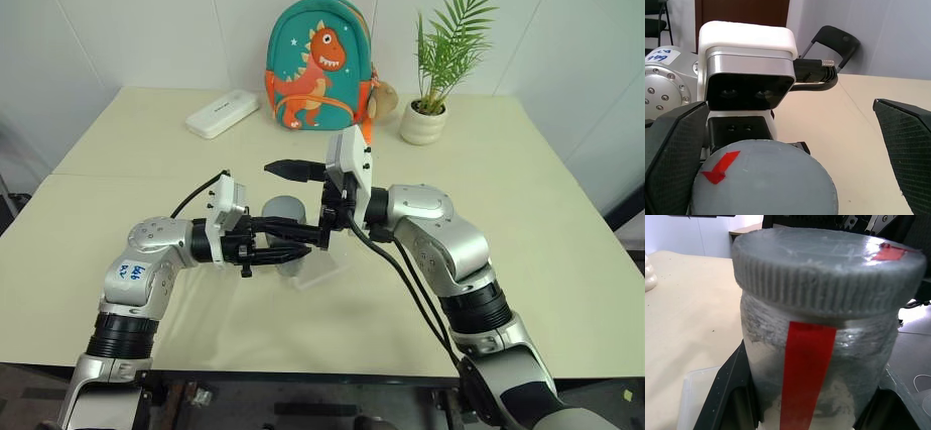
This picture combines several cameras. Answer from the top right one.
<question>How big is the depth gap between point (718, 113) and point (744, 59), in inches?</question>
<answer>1.5</answer>
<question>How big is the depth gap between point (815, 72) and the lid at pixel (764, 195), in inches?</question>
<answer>3.3</answer>
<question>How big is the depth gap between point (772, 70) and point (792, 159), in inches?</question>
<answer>1.0</answer>
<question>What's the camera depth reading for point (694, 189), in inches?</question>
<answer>3.1</answer>
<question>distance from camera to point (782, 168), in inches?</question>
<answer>3.5</answer>
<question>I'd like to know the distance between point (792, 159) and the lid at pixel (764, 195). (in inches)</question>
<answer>0.7</answer>
